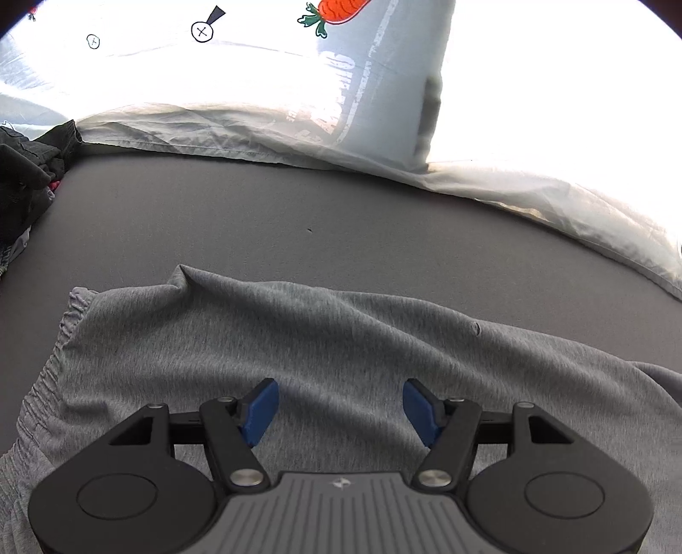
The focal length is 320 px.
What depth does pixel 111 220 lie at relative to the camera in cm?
31.8

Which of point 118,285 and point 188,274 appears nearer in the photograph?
point 188,274

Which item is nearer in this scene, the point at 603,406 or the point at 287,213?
the point at 603,406

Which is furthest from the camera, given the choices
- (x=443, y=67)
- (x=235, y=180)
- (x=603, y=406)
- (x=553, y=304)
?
(x=235, y=180)

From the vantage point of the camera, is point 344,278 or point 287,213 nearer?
point 344,278

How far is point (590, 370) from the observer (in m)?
0.205

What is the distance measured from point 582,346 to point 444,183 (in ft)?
0.620

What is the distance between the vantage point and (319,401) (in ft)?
0.628

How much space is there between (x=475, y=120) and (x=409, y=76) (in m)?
0.059

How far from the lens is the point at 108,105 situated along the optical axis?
11.02 inches

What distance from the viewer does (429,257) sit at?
0.282 meters

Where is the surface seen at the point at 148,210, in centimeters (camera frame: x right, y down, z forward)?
(-23.3, -11.7, 32.3)

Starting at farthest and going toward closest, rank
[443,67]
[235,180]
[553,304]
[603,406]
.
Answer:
[235,180] → [553,304] → [603,406] → [443,67]

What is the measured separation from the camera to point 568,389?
196 millimetres

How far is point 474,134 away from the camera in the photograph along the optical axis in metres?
0.203

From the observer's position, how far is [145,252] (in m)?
0.288

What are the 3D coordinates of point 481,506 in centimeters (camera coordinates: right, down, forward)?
(2.7, 3.8, 4.8)

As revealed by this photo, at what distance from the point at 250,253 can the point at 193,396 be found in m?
0.145

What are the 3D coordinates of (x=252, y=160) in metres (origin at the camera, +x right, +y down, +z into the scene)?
(-0.099, -0.164, 0.320)

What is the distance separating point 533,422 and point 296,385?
0.145 m

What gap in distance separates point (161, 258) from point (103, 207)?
0.578 feet

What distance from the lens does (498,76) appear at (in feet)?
0.504

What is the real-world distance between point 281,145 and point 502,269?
0.849ft
